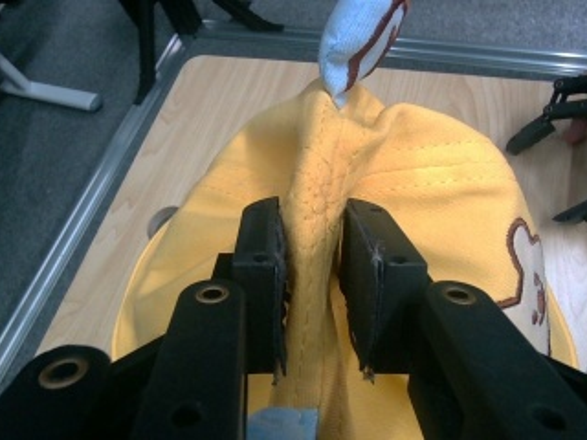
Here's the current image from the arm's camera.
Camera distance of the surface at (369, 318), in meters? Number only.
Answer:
0.082
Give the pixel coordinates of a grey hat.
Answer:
no grey hat visible
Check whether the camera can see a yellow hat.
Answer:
yes
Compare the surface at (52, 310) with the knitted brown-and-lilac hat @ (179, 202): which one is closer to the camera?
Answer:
no knitted brown-and-lilac hat visible
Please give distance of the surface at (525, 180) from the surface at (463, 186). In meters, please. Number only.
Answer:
0.302
